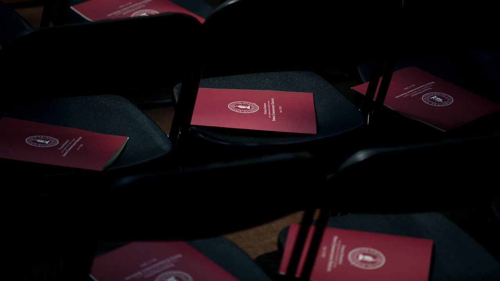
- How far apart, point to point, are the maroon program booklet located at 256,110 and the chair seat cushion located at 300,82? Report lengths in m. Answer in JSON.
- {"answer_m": 0.21}
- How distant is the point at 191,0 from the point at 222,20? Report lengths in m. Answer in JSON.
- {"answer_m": 0.71}
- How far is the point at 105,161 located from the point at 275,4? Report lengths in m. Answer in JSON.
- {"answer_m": 0.46}
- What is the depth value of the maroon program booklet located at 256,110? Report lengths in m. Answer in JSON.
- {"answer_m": 1.95}
